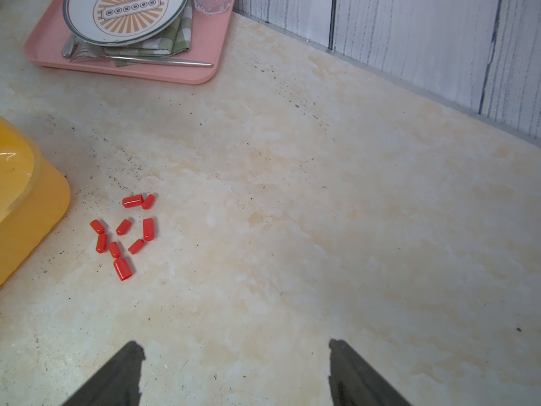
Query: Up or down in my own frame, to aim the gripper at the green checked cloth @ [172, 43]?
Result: Up
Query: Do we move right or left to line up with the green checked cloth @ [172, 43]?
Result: Left
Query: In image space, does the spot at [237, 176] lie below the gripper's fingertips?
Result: No
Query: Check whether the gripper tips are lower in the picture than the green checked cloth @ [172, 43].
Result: Yes
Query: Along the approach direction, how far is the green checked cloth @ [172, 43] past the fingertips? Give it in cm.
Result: About 34.8 cm
